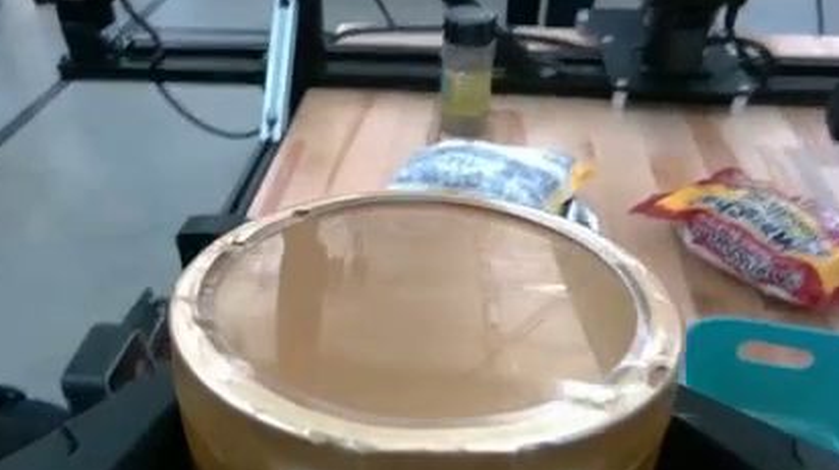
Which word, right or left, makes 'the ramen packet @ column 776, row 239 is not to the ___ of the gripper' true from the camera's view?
left
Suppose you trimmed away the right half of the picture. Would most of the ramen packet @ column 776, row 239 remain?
no
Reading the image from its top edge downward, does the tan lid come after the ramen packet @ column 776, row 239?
yes
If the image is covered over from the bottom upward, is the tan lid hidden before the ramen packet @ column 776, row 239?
yes
